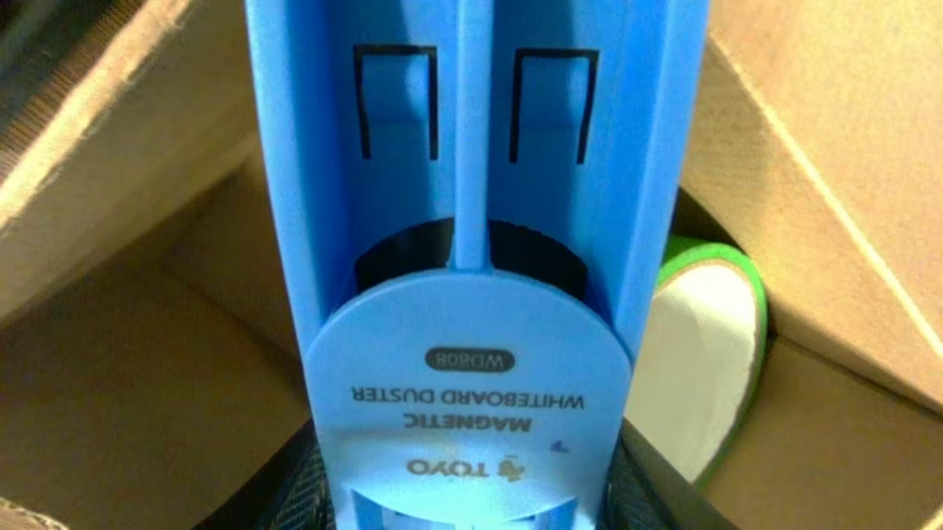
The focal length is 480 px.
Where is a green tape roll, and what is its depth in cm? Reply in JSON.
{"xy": [699, 365], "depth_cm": 15.5}
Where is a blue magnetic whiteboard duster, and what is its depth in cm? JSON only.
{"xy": [476, 119], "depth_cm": 5.3}
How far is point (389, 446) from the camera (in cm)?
6.9
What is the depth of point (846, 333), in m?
0.128
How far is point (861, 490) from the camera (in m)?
0.126
